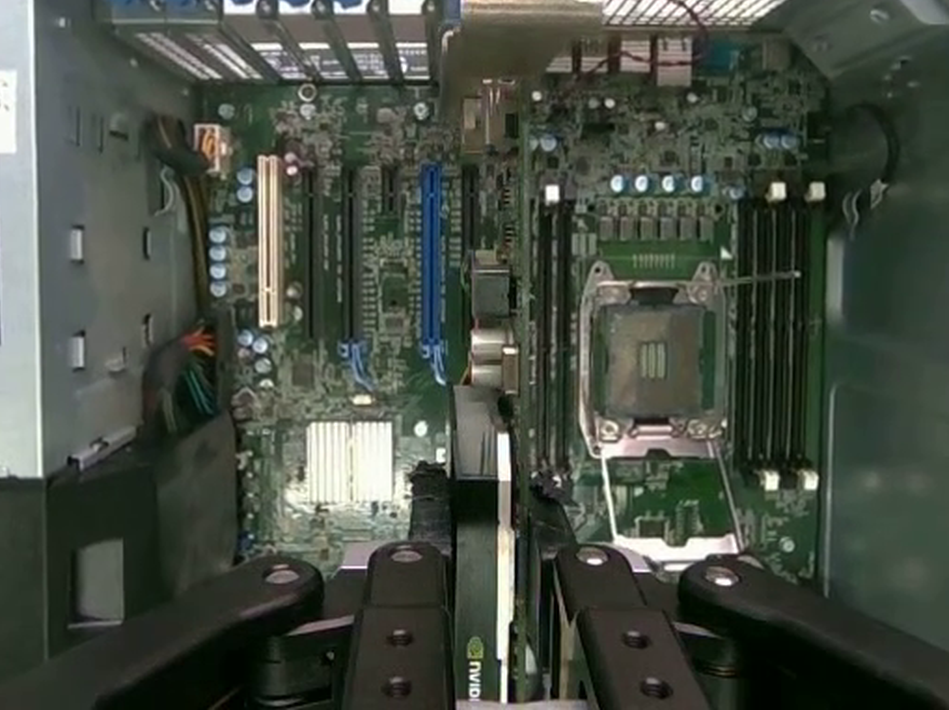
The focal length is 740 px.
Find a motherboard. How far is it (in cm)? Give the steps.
Pixel: (642, 198)
Opposite edges: (215, 308), (819, 308)
Size in the image = 819 - 215 = 604 px
Actual size ≈ 31.4 cm
Depth = focal length * actual size / size in the image = 740 * 31.4 / 604 = 38.5 cm
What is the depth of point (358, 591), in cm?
10.3
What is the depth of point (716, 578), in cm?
9.9
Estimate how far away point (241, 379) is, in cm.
38.2
